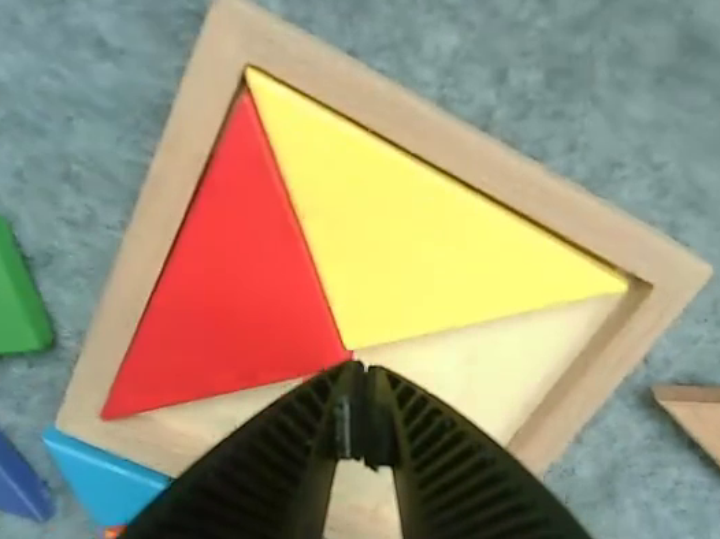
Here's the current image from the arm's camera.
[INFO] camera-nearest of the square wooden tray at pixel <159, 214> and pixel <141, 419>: The square wooden tray at pixel <159, 214>
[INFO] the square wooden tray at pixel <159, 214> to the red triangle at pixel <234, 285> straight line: 0.023 m
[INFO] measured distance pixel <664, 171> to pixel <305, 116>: 0.080 m
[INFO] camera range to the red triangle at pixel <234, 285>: 0.145 m
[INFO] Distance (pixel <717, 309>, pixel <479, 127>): 0.076 m
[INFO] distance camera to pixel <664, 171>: 0.135 m
